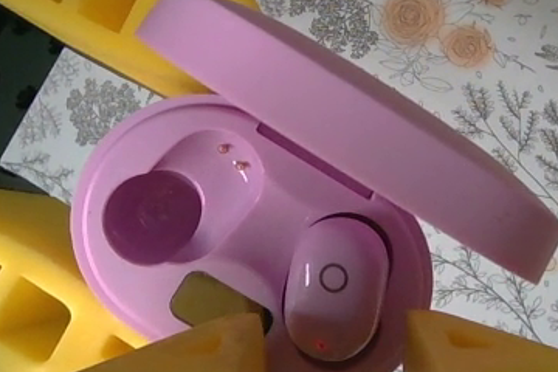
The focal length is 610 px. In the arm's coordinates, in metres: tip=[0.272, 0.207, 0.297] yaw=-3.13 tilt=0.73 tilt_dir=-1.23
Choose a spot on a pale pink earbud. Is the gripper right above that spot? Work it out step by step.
Pale pink earbud: at (337, 289)
Spot straight below the gripper: (333, 340)
Gap right in the image ≈ 0.003 m
Gap up in the image ≈ 0.008 m
Image right, in the arm's axes = (cos(yaw), sin(yaw)) = (cos(-3.13), sin(-3.13)) = (-1.000, -0.012)
Image up, in the arm's axes = (-sin(yaw), cos(yaw)) = (0.012, -1.000)
Move = gap right × image right + gap up × image up = 0.003 × (-1.000, -0.012) + 0.008 × (0.012, -1.000) = (-0.003, -0.008) m
New position = tip + move = (0.272, 0.207) + (-0.003, -0.008) = (0.269, 0.199) m
Length of the move = √((-0.003)² + (-0.008)²) = 0.009 m
Lined up (within 0.02 m)? 0.009 < 0.02, so yes
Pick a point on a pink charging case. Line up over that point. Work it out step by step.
Pink charging case: at (135, 149)
Spot straight below the gripper: (333, 340)
Gap right in the image ≈ -0.026 m
Gap up in the image ≈ 0.028 m
Image right, in the arm's axes = (cos(yaw), sin(yaw)) = (cos(-3.13), sin(-3.13)) = (-1.000, -0.012)
Image up, in the arm's axes = (-sin(yaw), cos(yaw)) = (0.012, -1.000)
Move = gap right × image right + gap up × image up = -0.026 × (-1.000, -0.012) + 0.028 × (0.012, -1.000) = (0.026, -0.028) m
New position = tip + move = (0.272, 0.207) + (0.026, -0.028) = (0.298, 0.179) m
Length of the move = √(0.026² + (-0.028)²) = 0.038 m
Lined up before moving (within 0.02 m)? 0.038 ≥ 0.02, so no
